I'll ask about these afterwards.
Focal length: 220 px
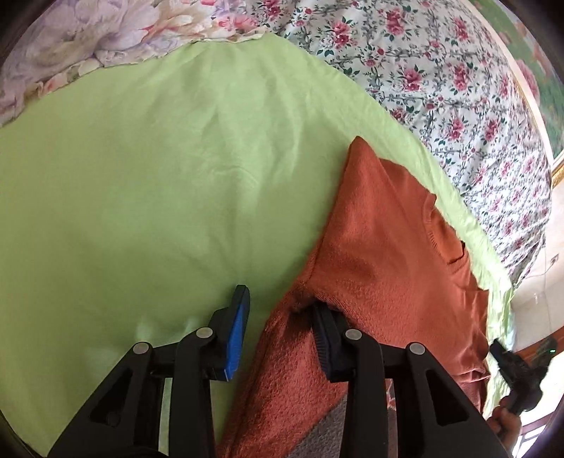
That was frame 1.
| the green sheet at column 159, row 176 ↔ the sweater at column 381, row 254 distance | 0.190 m. |
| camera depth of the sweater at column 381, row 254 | 0.174 m. |
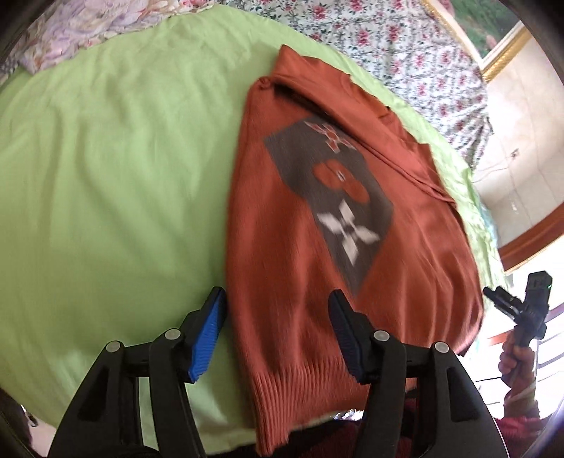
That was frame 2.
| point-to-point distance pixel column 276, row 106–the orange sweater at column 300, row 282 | 0.206 m. |
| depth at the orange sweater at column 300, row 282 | 0.141 m. |
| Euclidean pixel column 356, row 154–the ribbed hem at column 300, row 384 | 0.269 m. |
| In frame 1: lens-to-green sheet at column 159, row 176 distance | 0.140 m. |
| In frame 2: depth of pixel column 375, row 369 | 0.063 m. |
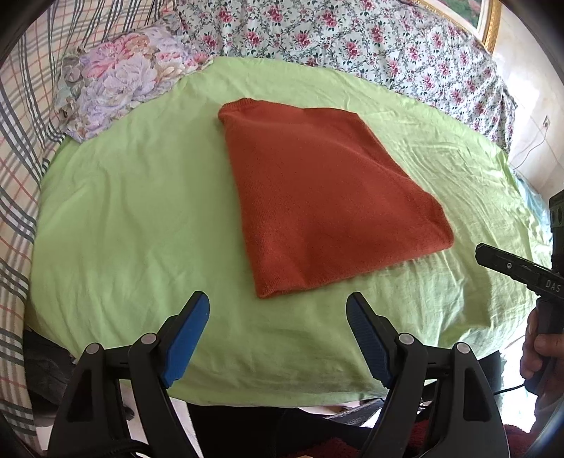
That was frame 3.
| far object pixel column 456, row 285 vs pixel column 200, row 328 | Pixel column 456, row 285. |
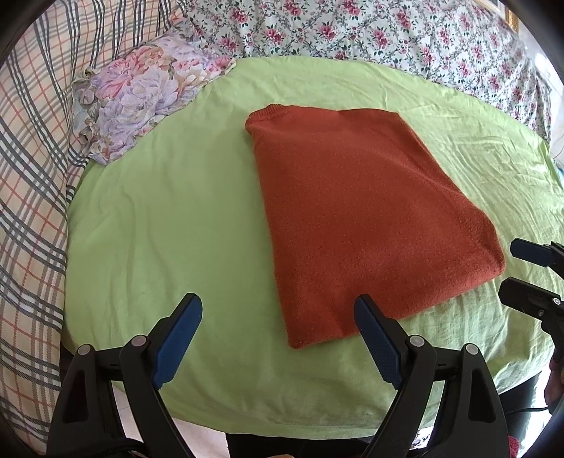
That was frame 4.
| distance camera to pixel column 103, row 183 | 0.311 m. |
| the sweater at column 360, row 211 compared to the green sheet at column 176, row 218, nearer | The sweater. |
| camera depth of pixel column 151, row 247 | 0.228 m. |
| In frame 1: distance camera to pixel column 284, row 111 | 0.227 m. |
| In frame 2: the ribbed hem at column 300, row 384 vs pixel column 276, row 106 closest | The ribbed hem at column 300, row 384. |
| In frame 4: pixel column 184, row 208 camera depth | 0.258 m. |
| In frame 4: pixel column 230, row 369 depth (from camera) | 0.161 m. |
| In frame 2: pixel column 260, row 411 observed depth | 0.098 m. |
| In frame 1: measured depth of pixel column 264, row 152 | 0.190 m. |
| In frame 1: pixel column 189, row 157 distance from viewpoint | 0.156 m. |
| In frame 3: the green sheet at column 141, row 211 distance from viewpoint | 0.221 m. |
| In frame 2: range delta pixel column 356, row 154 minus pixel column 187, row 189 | 0.112 m. |
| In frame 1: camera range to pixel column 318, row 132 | 0.240 m. |
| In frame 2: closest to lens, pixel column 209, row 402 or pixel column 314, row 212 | Pixel column 209, row 402. |
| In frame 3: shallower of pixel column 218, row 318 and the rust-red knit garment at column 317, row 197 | Pixel column 218, row 318. |
